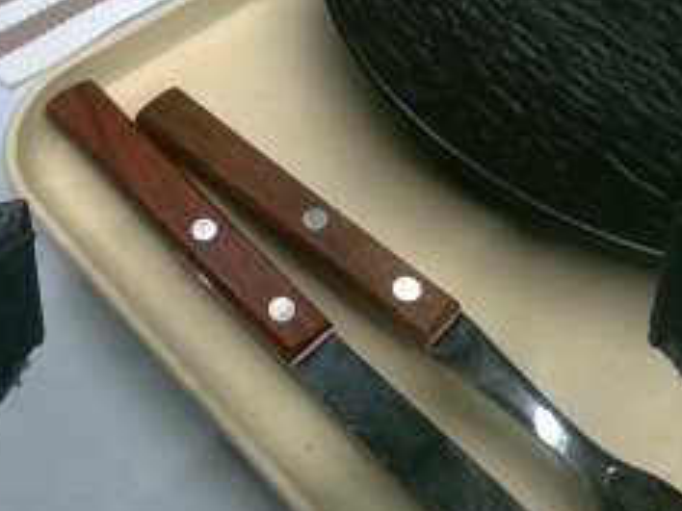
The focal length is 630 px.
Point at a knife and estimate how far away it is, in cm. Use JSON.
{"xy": [452, 486], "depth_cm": 12.4}
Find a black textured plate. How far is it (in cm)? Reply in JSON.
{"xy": [614, 1], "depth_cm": 20.7}
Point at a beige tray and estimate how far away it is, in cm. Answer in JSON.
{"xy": [241, 44], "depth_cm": 20.2}
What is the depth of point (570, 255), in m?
0.162
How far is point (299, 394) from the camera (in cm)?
13.8
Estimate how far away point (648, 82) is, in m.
0.185
